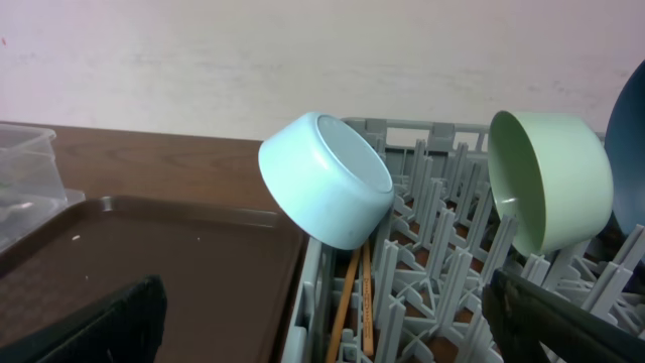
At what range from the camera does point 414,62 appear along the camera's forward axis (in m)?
0.528

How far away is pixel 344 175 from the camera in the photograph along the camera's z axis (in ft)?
0.714

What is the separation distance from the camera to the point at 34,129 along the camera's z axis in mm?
389

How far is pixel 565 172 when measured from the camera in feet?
0.670

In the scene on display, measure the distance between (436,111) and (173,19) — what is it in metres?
0.476

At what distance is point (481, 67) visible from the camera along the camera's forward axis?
0.518 meters

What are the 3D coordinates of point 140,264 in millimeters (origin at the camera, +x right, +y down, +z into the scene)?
(-185, 88, 337)

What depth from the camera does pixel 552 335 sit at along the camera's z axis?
0.066 m

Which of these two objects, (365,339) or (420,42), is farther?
(420,42)

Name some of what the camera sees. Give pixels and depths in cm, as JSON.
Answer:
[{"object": "white bowl", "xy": [328, 182], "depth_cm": 21.6}, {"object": "mint-green bowl", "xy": [553, 192], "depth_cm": 20.4}]

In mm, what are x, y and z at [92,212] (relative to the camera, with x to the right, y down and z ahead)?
(-288, 41, 410)

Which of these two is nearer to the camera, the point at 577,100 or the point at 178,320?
the point at 178,320

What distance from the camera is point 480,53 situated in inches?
20.07

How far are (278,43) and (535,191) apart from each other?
17.74 inches

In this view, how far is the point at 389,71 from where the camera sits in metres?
0.541

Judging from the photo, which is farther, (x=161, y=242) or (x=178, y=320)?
(x=161, y=242)

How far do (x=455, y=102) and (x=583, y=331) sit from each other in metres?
0.543

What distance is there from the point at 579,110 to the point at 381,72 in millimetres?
329
